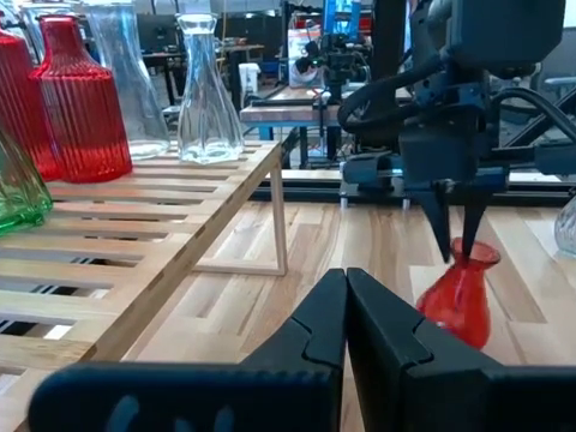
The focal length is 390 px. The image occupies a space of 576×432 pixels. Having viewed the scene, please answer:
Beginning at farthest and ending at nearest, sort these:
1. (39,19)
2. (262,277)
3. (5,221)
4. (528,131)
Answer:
(528,131) > (262,277) > (39,19) > (5,221)

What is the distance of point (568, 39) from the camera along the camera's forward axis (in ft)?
9.698

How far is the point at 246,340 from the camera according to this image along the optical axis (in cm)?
39.2

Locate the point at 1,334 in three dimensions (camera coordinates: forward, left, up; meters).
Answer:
(0.164, 0.116, -0.048)

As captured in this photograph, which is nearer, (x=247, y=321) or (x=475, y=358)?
(x=475, y=358)

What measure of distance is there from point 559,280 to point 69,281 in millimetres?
498

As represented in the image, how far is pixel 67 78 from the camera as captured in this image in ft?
1.011

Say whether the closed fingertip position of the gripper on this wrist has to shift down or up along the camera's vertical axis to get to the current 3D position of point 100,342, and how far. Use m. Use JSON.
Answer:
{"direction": "down", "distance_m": 0.030}

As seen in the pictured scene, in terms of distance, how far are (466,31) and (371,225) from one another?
0.425 m

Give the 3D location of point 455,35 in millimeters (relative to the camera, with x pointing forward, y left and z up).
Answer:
(211, -94, 101)

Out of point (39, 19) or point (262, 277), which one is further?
point (262, 277)

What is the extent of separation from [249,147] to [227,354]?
0.213 m

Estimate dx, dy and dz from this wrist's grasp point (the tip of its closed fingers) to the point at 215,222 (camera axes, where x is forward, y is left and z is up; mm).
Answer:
(159, 66, 16)

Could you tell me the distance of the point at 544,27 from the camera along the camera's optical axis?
198mm

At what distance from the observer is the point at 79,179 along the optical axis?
333 mm

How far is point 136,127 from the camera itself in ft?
1.319

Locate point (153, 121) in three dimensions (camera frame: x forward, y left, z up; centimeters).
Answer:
(40.9, 13.8, 9.7)

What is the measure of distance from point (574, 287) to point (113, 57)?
546mm

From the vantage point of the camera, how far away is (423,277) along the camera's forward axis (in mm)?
468

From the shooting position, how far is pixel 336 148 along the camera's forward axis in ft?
10.285

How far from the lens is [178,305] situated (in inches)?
17.93

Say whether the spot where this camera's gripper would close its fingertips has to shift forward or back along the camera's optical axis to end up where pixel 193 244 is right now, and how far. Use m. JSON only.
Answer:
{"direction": "forward", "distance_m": 0.129}

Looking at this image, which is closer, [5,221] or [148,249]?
[148,249]

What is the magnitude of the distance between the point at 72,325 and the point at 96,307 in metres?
0.013

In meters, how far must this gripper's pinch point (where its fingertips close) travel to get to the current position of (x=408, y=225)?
0.525

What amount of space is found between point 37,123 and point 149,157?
0.098 meters

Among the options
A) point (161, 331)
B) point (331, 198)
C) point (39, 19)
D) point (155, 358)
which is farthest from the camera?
point (331, 198)
